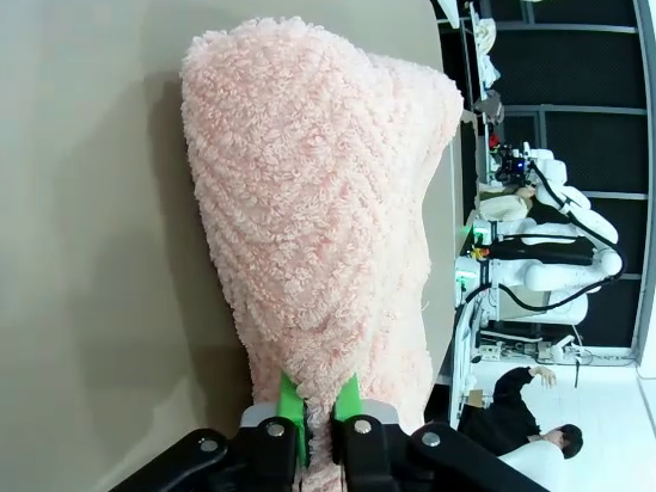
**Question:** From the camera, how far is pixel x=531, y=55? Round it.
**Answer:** About 389 cm

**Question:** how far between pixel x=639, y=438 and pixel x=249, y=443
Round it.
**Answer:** About 429 cm

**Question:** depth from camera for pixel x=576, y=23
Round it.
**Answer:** About 357 cm

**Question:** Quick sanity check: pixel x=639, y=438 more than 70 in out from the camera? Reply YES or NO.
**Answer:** YES

